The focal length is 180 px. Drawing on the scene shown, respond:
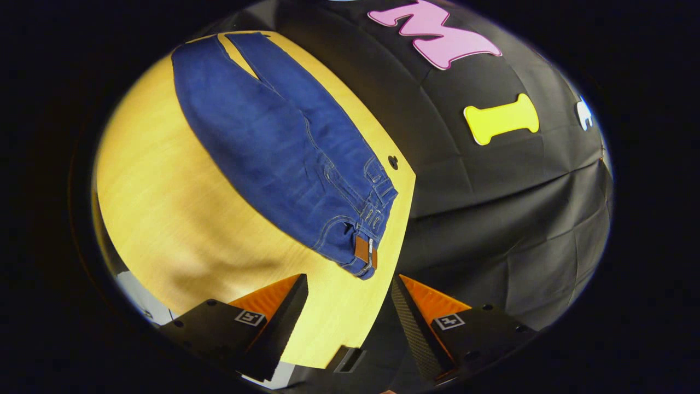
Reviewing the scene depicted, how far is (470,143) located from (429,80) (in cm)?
26.1

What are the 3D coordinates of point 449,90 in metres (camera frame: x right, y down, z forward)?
(0.287, -0.364, 0.349)

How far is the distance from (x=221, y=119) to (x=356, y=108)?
0.449 m

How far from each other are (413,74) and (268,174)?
0.509 metres

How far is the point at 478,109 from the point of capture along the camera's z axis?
13.34 inches

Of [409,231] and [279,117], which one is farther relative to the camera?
[409,231]

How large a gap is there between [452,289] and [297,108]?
0.782m

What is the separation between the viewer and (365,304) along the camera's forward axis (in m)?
0.256

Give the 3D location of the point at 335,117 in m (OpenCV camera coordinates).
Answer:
(-0.036, -0.226, 0.371)

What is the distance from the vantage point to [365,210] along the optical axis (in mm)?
325

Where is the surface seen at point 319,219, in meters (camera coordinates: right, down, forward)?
(-0.045, 0.029, 0.244)

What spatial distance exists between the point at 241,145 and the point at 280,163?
0.213 feet

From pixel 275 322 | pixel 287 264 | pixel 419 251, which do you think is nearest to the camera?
pixel 275 322

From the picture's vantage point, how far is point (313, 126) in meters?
0.306

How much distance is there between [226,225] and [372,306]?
0.918ft

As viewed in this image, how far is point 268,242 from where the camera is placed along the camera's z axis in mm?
186

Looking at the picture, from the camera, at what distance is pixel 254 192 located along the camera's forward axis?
189mm

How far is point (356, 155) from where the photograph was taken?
38.9 centimetres

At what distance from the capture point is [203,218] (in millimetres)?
135

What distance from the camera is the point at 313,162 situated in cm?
27.9

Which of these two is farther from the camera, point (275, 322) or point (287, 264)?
point (287, 264)

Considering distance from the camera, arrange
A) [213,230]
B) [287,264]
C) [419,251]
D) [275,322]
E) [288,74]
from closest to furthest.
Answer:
[275,322]
[213,230]
[287,264]
[288,74]
[419,251]
